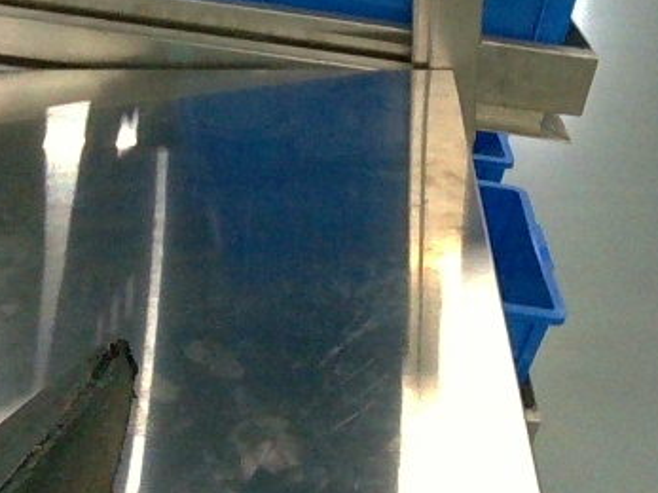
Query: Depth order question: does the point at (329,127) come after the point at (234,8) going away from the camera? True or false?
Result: False.
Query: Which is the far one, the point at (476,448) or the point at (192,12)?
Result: The point at (192,12).
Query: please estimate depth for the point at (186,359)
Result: Around 0.407 m.
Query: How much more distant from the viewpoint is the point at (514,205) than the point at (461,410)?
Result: Around 0.933 m.
